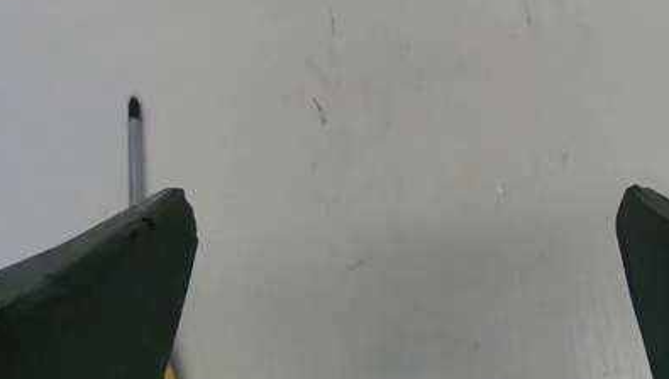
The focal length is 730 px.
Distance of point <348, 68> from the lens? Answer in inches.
Depth: 13 inches.
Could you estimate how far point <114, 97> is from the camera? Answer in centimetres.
Looks like 34 centimetres.
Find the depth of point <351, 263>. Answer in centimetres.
That's 30 centimetres.
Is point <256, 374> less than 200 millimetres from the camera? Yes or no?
No
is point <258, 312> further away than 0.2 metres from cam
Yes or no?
Yes
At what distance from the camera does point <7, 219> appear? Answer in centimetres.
Roughly 34 centimetres from the viewpoint.
